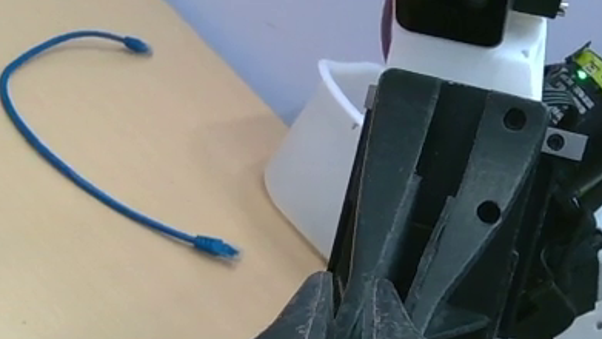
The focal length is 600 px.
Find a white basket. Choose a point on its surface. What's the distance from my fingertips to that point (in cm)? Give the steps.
Where the fingertips would meet: pixel (350, 288), depth ≈ 14.9 cm
White basket: pixel (305, 176), depth ≈ 61.1 cm
Ahead = object depth − fingertip depth = 61.1 − 14.9 = 46.2 cm
Right of the fingertips ≈ -6.3 cm
Down from the fingertips ≈ -6.3 cm
Total distance = √(ahead² + right² + down²) = √(46.2² + (-6.3)² + (-6.3)²) = 47.1 cm
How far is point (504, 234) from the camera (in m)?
0.19
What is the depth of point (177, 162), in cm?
57.2
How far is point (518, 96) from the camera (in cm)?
20.4
